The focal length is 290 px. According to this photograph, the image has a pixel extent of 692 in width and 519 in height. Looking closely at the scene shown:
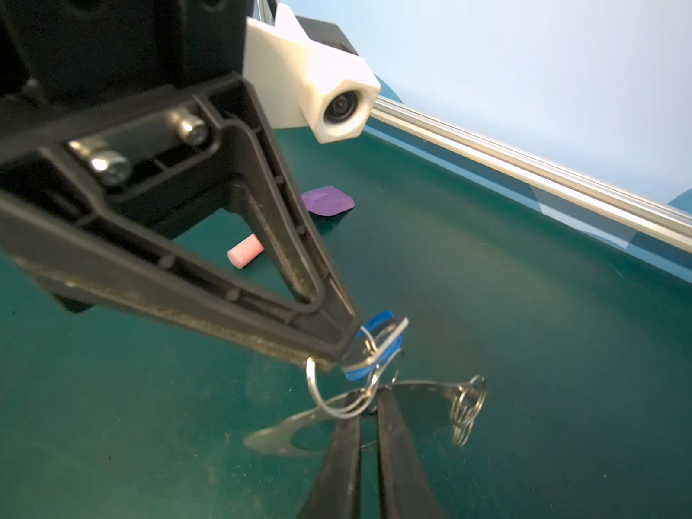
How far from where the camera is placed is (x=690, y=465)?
0.244m

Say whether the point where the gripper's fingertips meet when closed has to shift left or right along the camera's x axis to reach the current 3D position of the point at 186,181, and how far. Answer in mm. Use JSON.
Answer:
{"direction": "left", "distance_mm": 49}

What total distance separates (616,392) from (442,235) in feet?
0.811

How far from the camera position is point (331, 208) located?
1.426ft

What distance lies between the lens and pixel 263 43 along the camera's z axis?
0.103 m

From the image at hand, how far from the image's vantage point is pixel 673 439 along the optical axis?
10.07 inches

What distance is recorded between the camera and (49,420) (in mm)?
271

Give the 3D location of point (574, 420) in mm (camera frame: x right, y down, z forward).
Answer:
(213, 140, 267)

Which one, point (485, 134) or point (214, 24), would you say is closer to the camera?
point (214, 24)

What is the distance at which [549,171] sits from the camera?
38.6cm

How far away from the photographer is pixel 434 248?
1.323 ft

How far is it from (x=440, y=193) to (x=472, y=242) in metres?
0.114

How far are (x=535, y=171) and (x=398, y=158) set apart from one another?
245 millimetres

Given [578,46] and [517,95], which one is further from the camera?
[517,95]

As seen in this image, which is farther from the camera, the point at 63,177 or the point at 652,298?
the point at 652,298

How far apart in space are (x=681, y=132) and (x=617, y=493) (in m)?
0.374

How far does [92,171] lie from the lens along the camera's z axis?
0.065 meters

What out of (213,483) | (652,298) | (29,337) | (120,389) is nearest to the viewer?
(213,483)

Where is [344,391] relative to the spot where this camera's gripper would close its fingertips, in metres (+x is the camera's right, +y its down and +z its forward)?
(-0.006, 0.071, 0.187)

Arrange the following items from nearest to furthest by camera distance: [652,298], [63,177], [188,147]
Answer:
1. [63,177]
2. [188,147]
3. [652,298]

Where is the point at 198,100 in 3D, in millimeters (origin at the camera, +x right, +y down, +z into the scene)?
(-38, -39, 77)

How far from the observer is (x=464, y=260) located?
0.391m

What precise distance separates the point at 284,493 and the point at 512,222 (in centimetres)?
43.4

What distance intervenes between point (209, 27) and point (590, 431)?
0.377 metres

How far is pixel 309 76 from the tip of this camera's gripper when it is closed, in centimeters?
11.9

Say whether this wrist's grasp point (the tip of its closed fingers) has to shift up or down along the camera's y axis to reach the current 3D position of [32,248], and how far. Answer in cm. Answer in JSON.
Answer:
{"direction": "up", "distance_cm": 4.6}

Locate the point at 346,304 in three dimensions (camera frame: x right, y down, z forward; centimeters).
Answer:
(0.1, 1.1, 8.1)
